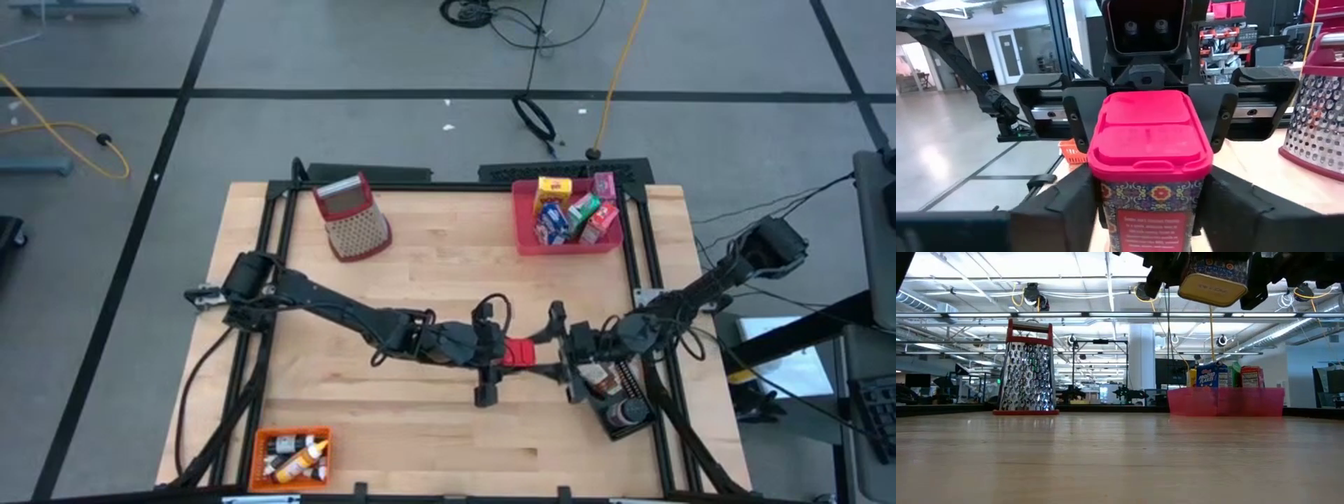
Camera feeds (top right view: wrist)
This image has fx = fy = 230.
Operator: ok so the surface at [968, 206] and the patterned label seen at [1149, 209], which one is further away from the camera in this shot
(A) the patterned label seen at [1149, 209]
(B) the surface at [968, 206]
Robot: B
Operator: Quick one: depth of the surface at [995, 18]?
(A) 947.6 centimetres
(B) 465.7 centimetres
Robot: B
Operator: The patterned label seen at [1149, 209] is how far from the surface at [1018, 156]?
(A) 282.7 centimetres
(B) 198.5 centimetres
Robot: A
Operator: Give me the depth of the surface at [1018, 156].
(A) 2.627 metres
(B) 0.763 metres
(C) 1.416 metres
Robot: A
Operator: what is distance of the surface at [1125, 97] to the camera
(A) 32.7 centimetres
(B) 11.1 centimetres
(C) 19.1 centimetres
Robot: B
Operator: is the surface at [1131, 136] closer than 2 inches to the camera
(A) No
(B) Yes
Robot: A
